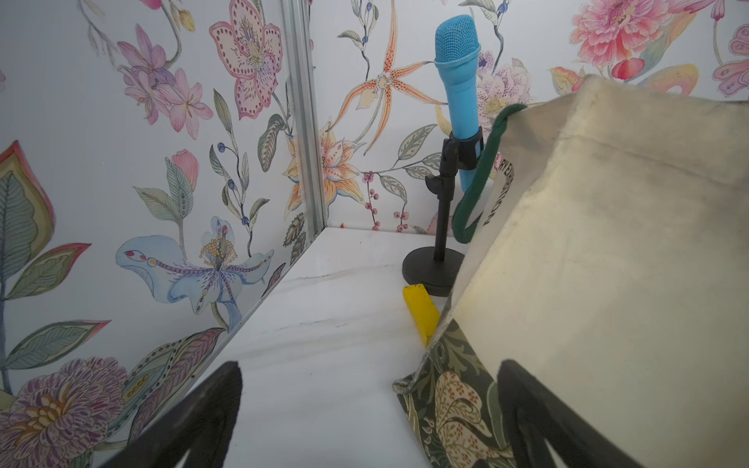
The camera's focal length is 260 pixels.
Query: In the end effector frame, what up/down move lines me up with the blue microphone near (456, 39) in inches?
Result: The blue microphone near (456, 39) is 5.1 in up.
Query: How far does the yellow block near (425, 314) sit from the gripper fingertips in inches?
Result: I estimate 9.2 in.
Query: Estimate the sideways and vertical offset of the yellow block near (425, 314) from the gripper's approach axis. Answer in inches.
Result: Shift 2.6 in to the right and 5.6 in down.
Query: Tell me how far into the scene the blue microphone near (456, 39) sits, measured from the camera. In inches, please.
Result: Approximately 10.9 in.
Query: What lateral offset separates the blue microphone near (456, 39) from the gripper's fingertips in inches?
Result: My estimate is 3.6 in to the right.
